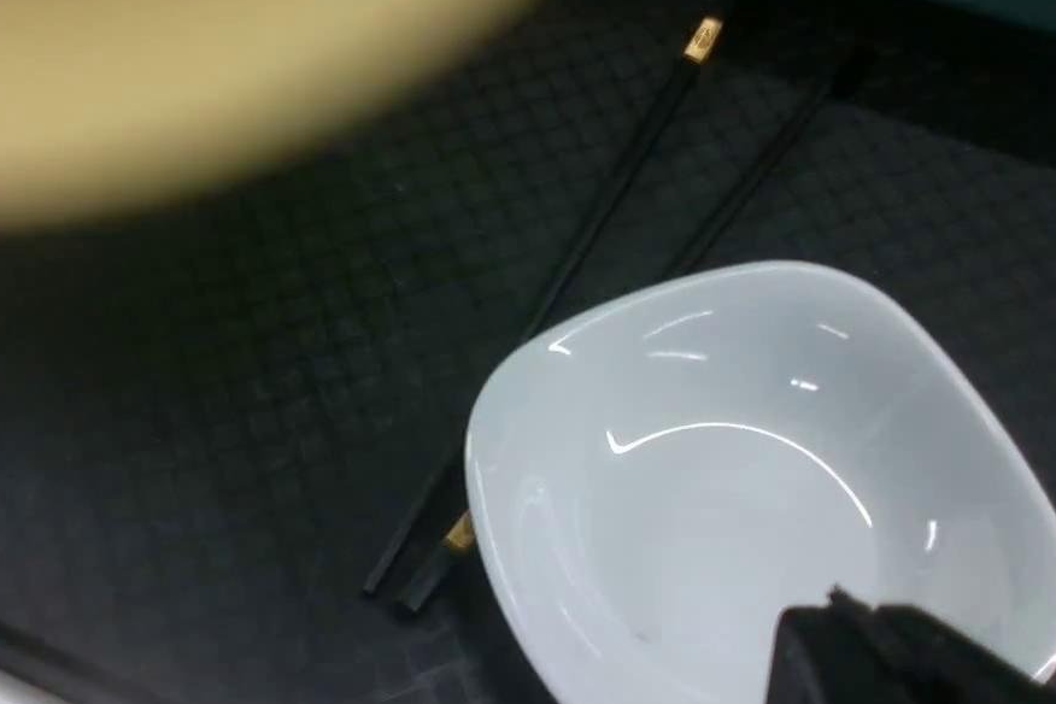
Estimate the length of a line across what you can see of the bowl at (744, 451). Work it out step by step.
Actual size ≈ 13.1 cm
Edge pixels: (515, 636), (991, 413)
Size in pixels = √((991 - 515)² + (636 - 413)²) = 526 px
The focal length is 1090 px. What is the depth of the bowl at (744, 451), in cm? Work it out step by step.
Depth = focal length · actual size / size in pixels = 1090 · 13.1 / 526 = 27.1 cm
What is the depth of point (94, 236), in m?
0.34
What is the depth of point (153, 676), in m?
0.27
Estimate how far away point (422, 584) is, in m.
0.28
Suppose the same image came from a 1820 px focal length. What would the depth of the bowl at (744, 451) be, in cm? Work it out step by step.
Depth = focal length · actual size / size in pixels = 1820 · 13.1 / 526 = 45.3 cm
